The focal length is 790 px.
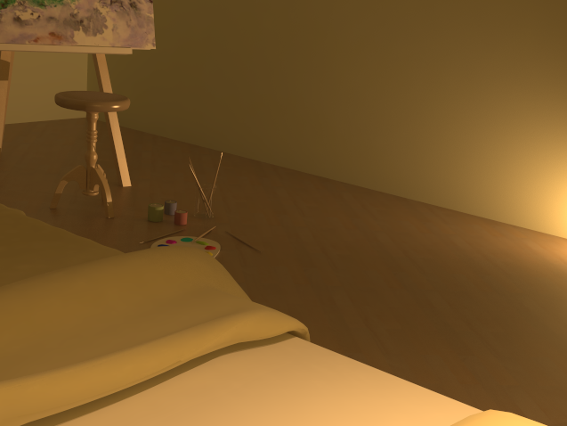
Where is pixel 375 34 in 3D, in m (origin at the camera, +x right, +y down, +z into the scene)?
(0.54, -1.04, 4.64)

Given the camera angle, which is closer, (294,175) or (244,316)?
(244,316)

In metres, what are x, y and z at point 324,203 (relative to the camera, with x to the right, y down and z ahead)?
(0.23, -0.05, 4.38)

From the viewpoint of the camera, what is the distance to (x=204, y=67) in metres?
5.46

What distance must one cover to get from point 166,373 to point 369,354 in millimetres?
1193

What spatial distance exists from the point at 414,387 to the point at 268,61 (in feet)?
12.6

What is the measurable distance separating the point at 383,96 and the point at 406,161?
41 cm

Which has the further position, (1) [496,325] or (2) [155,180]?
(2) [155,180]

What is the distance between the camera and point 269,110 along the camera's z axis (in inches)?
204

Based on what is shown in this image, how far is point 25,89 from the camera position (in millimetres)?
5768

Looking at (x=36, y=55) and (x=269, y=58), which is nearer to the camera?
(x=269, y=58)

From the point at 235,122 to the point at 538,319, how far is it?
2.88m

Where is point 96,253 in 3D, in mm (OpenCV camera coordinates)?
(-471, 102, 1981)

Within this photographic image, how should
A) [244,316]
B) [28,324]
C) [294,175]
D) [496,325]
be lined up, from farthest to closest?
[294,175], [496,325], [244,316], [28,324]

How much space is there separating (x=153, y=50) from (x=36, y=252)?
4.00 metres

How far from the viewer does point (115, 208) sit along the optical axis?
3904 mm

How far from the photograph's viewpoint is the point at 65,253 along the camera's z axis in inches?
77.7

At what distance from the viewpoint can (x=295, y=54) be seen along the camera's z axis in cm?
500

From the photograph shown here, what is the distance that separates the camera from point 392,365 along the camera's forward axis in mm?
2504

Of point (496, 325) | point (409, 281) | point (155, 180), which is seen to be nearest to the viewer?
point (496, 325)

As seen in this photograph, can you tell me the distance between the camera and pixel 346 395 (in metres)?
1.49

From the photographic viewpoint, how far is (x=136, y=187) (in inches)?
170

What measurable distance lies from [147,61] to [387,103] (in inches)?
79.2
